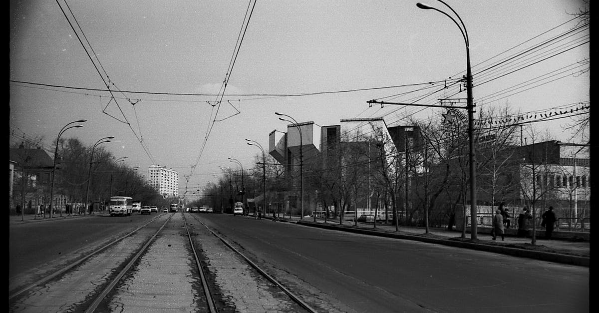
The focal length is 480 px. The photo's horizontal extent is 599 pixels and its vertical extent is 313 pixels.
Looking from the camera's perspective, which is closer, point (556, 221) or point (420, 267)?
point (420, 267)

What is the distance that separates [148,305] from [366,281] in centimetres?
489

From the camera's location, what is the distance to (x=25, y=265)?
12352 mm

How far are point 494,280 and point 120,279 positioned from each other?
8436 millimetres

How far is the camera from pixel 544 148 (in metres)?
29.3

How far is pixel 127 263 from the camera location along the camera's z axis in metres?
13.2

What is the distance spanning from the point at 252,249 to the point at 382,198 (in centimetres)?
2828

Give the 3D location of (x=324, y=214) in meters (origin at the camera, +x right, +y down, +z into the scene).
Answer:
(3.78, 8.87, 73.44)

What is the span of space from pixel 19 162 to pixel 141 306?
36595mm

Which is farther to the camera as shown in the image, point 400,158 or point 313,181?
point 313,181

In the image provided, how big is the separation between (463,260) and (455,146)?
16.7m

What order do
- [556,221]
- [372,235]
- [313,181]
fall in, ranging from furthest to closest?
[313,181] → [372,235] → [556,221]

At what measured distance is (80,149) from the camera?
55875mm

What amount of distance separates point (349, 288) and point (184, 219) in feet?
149

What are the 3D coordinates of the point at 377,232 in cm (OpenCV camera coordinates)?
(494, 486, 3053)

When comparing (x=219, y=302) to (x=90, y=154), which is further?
(x=90, y=154)

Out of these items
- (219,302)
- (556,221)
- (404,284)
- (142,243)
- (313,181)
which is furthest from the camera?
(313,181)

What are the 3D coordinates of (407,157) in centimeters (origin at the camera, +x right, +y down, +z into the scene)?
(676, 9, 3014)

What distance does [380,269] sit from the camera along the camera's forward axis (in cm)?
1277

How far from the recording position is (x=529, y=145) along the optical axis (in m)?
31.0

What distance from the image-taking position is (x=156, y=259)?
47.2ft

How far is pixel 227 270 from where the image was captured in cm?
1204

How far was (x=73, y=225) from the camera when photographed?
35.2 meters
